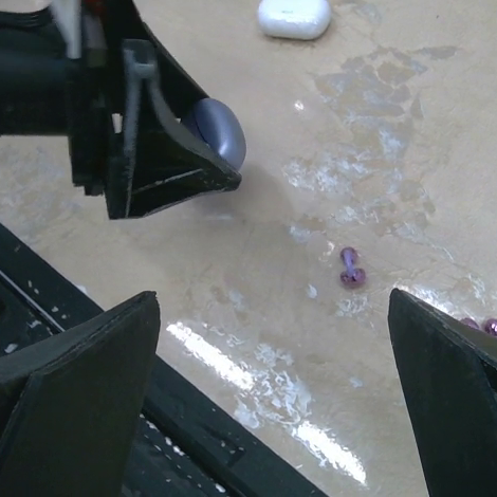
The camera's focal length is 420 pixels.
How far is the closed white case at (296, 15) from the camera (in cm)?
37.4
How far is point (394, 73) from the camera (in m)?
0.34
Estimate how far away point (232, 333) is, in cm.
31.7
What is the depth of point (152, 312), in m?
0.14
